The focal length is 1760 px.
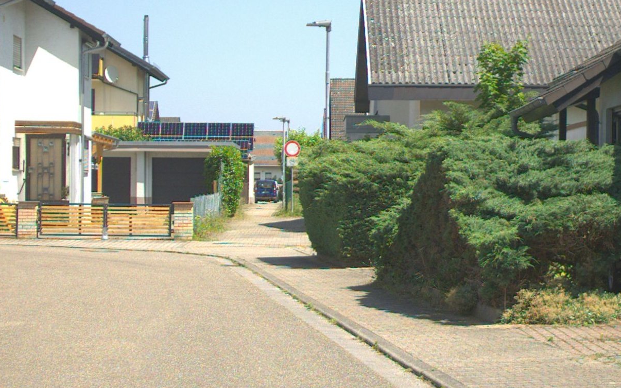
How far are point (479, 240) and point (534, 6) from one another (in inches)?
1298

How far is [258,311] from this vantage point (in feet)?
67.2

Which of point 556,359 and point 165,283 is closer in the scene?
point 556,359

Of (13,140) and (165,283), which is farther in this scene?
(13,140)

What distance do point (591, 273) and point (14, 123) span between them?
28996 mm

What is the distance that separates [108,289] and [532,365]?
33.2 feet

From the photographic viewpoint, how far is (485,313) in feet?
63.9

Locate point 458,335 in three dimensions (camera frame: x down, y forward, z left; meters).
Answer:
(1.39, 17.41, -1.46)

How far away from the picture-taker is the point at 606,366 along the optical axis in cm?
1435

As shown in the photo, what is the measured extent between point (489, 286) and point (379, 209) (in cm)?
994

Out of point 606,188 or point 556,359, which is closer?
point 556,359

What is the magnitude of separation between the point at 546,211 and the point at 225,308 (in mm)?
3893

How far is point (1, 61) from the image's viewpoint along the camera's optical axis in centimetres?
4552

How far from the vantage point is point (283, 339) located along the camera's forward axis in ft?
56.1

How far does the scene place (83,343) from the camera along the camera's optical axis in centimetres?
1619

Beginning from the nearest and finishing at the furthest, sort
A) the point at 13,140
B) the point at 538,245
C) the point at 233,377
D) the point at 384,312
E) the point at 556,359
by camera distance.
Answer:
the point at 233,377 < the point at 556,359 < the point at 538,245 < the point at 384,312 < the point at 13,140

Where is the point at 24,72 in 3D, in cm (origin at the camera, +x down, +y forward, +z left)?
(-323, 4767, 769)

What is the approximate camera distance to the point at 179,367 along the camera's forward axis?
1438 cm

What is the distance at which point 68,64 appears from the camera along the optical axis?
50.6 metres

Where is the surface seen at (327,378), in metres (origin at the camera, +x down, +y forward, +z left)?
(1.43, 13.74, -0.14)

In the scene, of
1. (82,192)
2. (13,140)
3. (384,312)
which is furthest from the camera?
(82,192)

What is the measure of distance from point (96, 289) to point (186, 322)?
196 inches

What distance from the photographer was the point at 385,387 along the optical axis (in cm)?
1332
